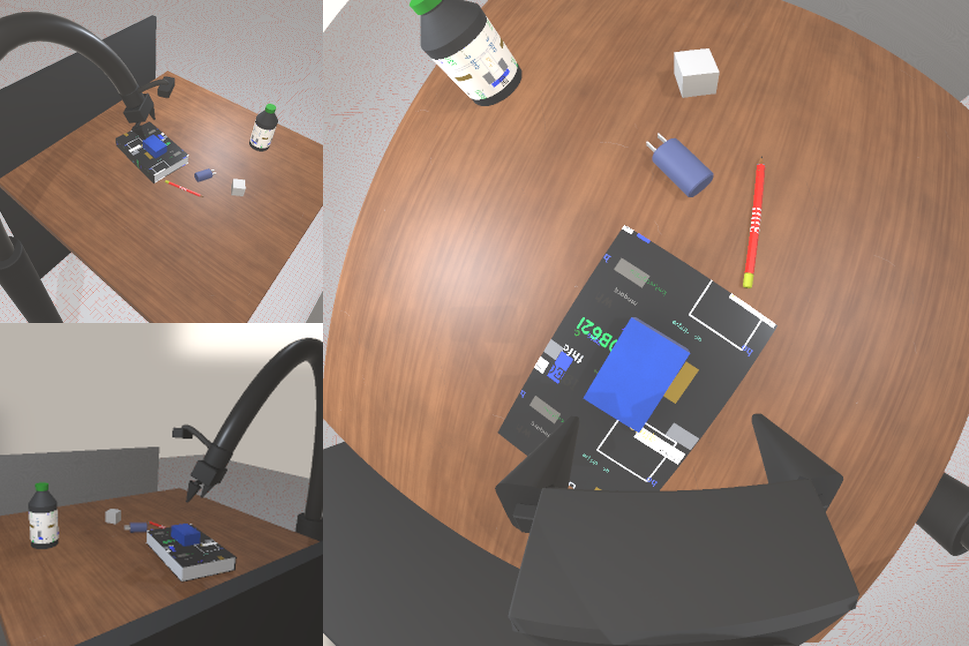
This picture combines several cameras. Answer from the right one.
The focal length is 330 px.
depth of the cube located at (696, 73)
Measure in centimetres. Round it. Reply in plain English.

The depth of the cube located at (696, 73) is 24 centimetres.

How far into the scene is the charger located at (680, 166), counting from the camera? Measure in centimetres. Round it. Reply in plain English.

From the viewpoint of this photo, the charger located at (680, 166) is 25 centimetres away.

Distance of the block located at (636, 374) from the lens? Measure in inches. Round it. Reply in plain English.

The range from the camera to the block located at (636, 374) is 8 inches.

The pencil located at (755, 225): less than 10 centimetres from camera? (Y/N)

N

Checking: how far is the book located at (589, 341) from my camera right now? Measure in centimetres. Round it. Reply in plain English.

The depth of the book located at (589, 341) is 24 centimetres.

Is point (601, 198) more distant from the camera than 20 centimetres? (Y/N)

Y

